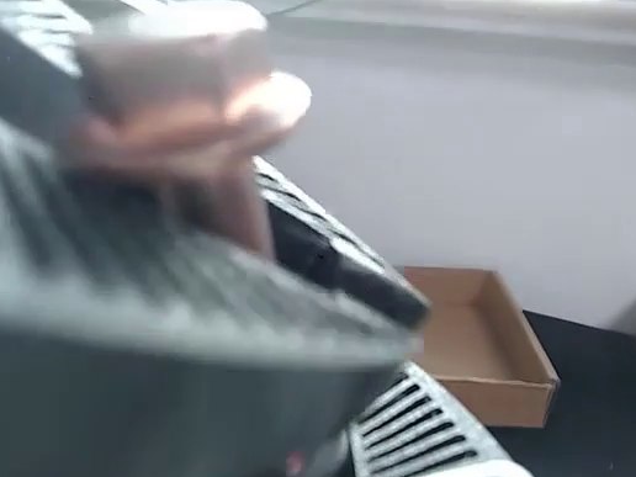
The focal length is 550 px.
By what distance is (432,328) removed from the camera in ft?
1.515

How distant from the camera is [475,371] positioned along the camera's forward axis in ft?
1.347

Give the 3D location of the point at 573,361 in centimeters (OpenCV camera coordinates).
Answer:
(20.0, 9.6, 42.9)

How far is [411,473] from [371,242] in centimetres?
44.1

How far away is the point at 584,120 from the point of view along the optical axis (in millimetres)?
430

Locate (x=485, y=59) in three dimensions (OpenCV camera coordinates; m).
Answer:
(0.132, -0.141, 0.434)

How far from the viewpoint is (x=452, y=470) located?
0.081 meters

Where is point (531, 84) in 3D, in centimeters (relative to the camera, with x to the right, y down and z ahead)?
(16.8, -12.1, 43.1)

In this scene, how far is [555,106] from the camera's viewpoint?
0.432 m

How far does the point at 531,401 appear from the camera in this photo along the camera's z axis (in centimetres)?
37.2

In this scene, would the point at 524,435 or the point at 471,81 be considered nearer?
the point at 524,435

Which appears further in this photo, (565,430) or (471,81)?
(471,81)

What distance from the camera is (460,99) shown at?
0.451 metres

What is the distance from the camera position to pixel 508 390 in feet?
1.199

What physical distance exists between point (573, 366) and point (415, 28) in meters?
0.292

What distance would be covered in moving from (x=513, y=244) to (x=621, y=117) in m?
0.132

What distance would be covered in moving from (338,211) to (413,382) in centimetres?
42.3

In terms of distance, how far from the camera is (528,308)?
500mm

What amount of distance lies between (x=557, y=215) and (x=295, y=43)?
26.5 centimetres

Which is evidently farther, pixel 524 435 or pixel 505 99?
pixel 505 99

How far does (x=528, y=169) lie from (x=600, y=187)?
0.193 feet
